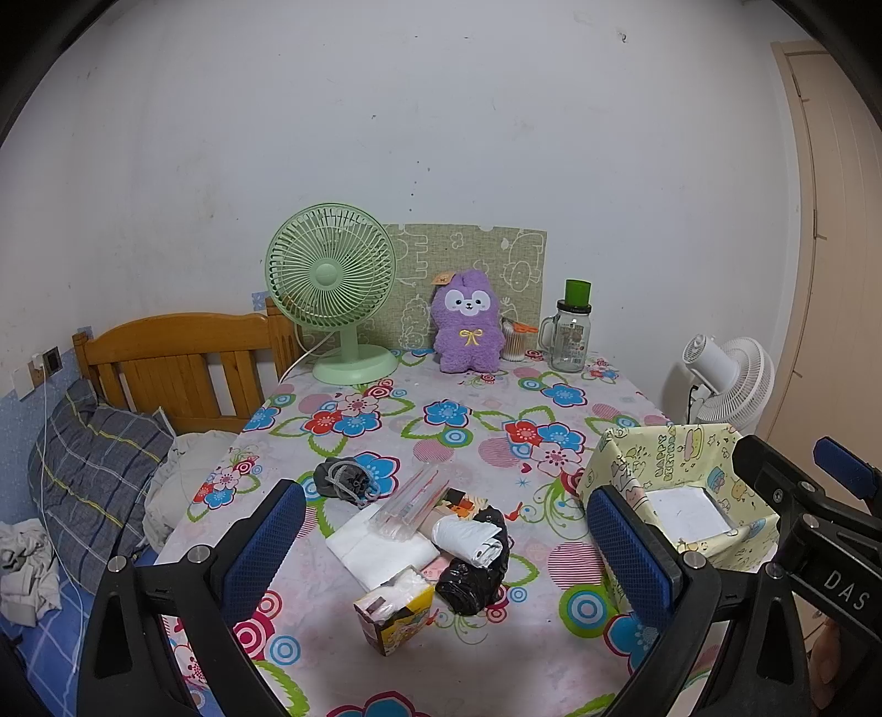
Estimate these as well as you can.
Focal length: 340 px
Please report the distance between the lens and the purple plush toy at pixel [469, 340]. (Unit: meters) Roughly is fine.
~0.64 meters

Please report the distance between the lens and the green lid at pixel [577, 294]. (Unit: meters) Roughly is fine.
~0.61 meters

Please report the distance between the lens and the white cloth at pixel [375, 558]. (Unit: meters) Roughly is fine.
~0.25 meters

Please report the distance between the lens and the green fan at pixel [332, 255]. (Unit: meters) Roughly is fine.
~0.47 meters

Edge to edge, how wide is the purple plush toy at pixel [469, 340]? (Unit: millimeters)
~124 millimeters

